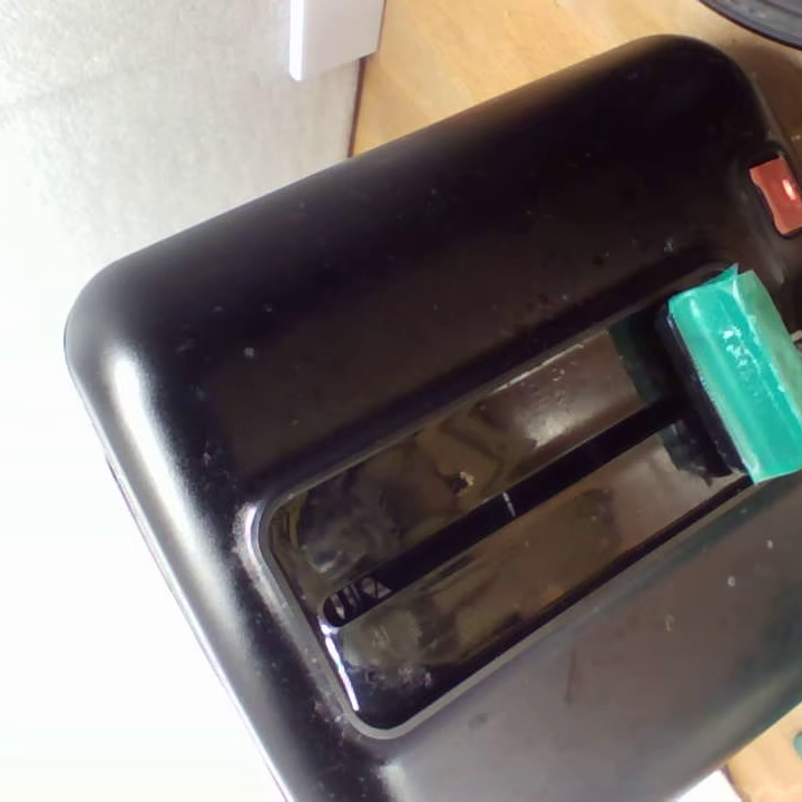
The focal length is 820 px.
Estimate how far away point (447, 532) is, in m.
0.188
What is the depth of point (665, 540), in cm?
20.0
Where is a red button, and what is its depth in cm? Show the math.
Position in the image: (774, 179)
Endpoints: (765, 163), (799, 231)
Size in the image = √((799 - 765)² + (231 - 163)²) = 76 px
Actual size ≈ 2.0 cm
Distance from the camera = focal length × actual size / size in the image = 820 × 2.0 / 76 = 21.6 cm
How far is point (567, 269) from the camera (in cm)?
20.1
